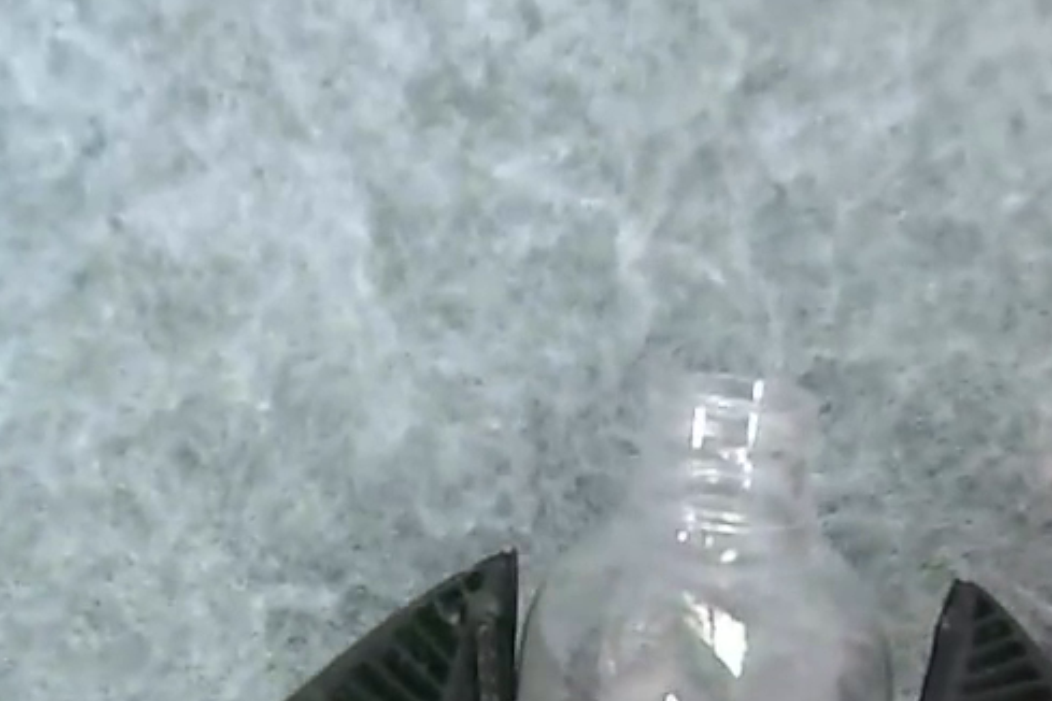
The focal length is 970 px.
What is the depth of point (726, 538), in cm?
12.8
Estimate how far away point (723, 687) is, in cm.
12.1
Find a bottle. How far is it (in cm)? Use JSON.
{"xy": [706, 665], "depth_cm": 12.1}
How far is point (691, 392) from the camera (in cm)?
12.9
